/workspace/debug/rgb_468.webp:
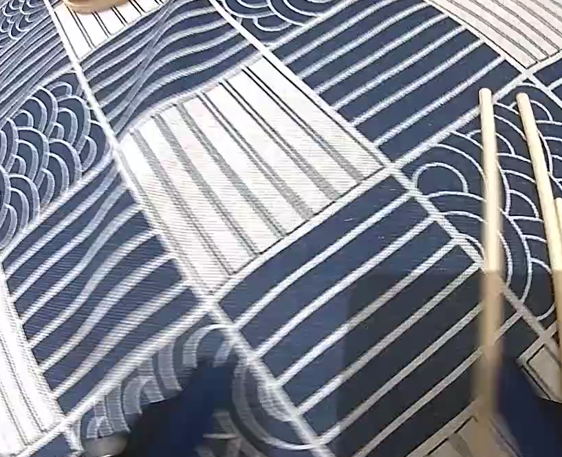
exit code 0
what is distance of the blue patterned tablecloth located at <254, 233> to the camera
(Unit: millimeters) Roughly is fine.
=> 136mm.
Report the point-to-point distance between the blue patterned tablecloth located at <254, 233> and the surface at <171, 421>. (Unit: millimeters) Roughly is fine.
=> 67mm.
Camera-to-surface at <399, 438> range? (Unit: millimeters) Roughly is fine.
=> 106mm.
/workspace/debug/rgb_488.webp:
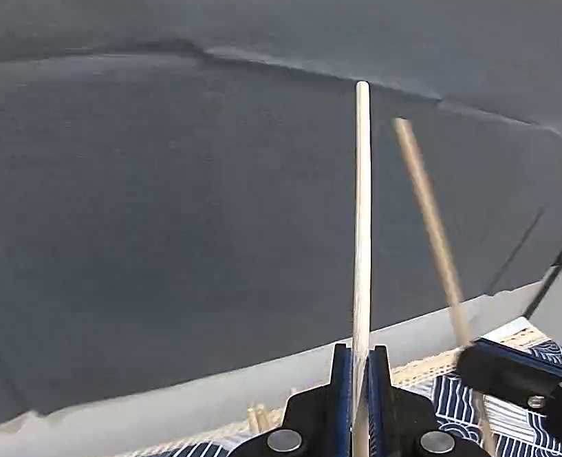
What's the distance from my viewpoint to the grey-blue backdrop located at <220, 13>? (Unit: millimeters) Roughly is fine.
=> 212mm.
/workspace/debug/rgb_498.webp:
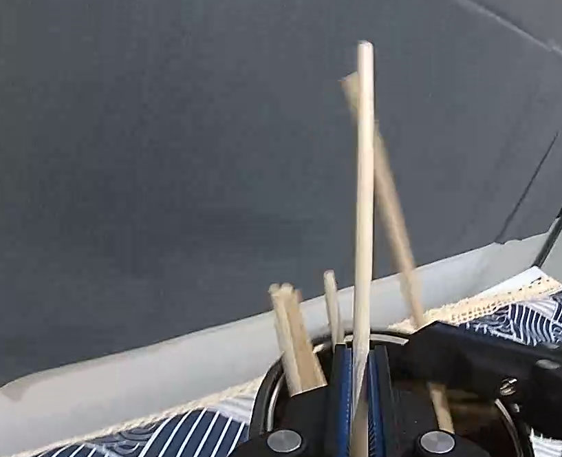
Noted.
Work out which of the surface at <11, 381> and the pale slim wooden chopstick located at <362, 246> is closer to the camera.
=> The pale slim wooden chopstick located at <362, 246>.
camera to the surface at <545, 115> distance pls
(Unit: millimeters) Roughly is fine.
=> 466mm.
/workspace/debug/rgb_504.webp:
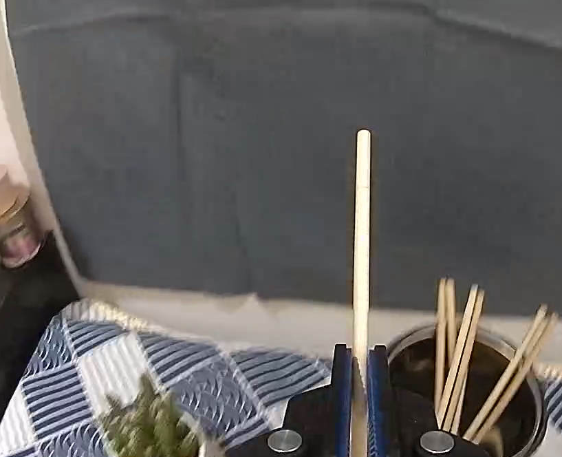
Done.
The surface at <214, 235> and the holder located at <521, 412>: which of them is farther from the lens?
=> The surface at <214, 235>.
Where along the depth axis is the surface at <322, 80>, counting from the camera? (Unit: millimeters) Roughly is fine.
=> 306mm.
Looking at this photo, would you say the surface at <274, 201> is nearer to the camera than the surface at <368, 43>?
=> No.
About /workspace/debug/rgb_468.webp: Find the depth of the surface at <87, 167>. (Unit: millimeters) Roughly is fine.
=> 159mm.
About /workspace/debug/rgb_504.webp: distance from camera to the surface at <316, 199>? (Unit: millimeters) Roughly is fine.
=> 373mm.
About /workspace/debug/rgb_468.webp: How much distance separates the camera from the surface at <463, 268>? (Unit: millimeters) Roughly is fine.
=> 121mm.
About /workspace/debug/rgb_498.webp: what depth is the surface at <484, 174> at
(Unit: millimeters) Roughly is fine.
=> 461mm.
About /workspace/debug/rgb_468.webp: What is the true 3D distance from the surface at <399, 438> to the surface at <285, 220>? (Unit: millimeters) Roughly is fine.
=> 75mm.
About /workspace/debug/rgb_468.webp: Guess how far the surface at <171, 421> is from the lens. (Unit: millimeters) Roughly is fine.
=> 85mm.
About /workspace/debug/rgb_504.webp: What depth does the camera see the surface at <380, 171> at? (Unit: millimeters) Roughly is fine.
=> 346mm.
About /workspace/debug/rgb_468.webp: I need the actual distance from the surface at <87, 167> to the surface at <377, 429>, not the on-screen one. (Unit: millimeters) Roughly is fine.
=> 143mm.
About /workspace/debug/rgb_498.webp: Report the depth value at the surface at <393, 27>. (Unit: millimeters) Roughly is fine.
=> 267mm.
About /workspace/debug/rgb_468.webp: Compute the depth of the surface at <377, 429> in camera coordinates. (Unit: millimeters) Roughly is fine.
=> 108mm.
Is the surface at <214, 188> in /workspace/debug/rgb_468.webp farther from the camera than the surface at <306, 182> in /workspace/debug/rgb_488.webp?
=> No.
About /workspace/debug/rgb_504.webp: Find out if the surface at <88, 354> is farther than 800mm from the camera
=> No.
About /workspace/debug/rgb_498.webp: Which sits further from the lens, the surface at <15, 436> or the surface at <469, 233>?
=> The surface at <469, 233>.
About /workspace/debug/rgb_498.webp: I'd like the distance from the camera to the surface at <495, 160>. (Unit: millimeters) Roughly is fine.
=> 458mm.
